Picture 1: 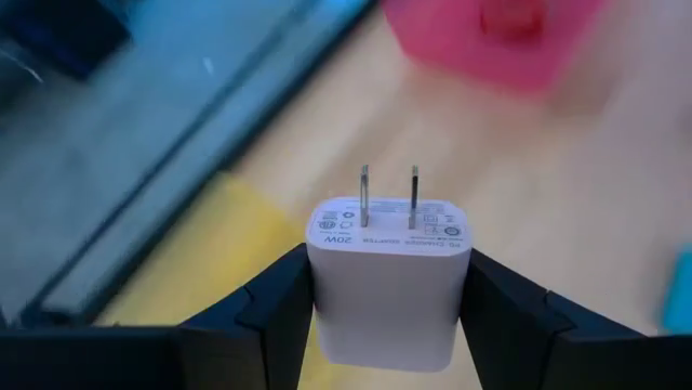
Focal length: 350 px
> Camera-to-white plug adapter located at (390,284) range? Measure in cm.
8.6 centimeters, roughly.
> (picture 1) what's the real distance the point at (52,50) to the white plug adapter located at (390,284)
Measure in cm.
roughly 280.7 centimeters
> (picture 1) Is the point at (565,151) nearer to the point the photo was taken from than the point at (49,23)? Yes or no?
yes
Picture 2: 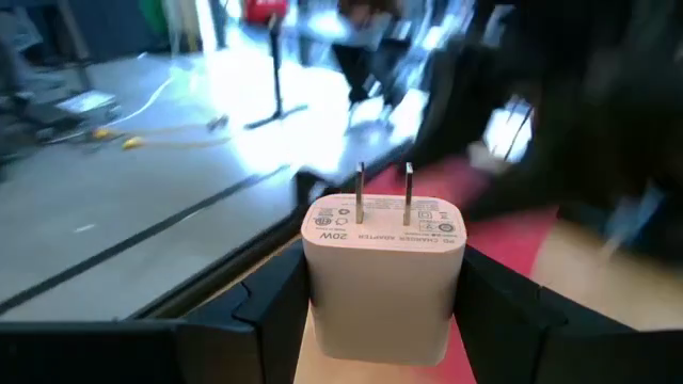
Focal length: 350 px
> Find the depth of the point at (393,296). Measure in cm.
It's roughly 9.0 centimeters from the lens.
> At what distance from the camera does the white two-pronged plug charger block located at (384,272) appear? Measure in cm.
Roughly 8.6 centimeters from the viewpoint.
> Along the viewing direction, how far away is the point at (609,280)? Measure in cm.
Approximately 38.0 centimeters.
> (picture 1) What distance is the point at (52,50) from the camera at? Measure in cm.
That's 206.3 centimeters.
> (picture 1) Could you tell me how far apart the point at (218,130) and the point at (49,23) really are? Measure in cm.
Close to 132.8 centimeters.
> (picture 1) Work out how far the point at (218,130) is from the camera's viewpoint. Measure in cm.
168.6 centimeters from the camera.
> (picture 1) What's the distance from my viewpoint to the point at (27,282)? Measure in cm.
Estimated at 167.1 centimeters.
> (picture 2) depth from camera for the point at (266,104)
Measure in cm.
It's about 315.4 centimeters away.
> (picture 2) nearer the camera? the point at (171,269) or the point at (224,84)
I'd say the point at (171,269).
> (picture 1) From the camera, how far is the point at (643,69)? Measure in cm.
Approximately 32.0 centimeters.
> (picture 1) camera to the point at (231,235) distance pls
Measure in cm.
The camera is 38.2 centimeters from the point at (231,235).
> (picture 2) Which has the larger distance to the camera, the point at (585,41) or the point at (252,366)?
The point at (585,41) is further away.
